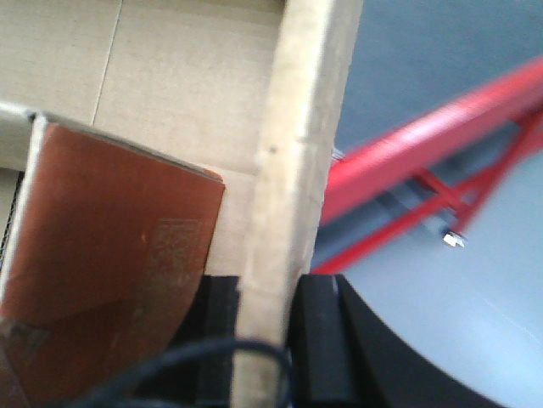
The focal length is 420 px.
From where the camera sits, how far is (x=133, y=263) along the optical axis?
0.487 ft

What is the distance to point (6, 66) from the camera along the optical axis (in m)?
0.311

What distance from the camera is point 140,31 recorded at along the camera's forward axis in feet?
0.964

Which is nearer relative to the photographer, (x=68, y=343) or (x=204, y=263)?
(x=68, y=343)

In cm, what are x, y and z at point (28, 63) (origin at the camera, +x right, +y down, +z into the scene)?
(-17.8, -9.3, 31.0)

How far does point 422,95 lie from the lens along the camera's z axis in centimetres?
66.1

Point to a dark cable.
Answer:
[195, 353]

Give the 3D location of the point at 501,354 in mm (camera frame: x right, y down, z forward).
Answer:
(554, 396, 1029)

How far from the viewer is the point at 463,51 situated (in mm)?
720

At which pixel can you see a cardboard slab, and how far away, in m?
(305, 127), 0.097 m

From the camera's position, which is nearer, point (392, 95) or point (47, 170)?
point (47, 170)

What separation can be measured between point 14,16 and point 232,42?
0.169 metres

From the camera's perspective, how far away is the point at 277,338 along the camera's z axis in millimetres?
89

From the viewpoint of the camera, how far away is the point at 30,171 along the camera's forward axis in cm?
9.9

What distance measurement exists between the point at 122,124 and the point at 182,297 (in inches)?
5.88

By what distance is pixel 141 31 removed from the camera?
294 millimetres

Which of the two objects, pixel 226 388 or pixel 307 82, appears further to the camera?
pixel 307 82

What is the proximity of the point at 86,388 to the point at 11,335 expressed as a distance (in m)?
0.055

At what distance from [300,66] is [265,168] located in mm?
26
